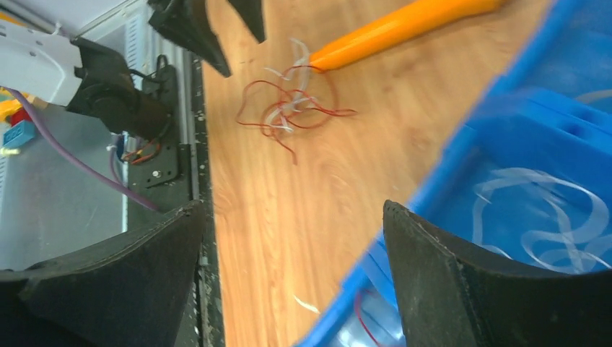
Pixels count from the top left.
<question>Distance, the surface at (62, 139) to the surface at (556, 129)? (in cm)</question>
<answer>Roughly 73.8 centimetres in a straight line.</answer>
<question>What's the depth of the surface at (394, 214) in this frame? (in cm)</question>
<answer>Depth: 12.6 centimetres.</answer>
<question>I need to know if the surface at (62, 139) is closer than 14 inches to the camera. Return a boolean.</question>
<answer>False</answer>
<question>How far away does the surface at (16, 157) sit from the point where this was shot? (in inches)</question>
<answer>Depth: 24.9 inches.</answer>
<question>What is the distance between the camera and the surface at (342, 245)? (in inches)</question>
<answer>I'd say 13.4 inches.</answer>
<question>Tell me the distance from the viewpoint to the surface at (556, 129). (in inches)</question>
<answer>About 7.6 inches from the camera.</answer>
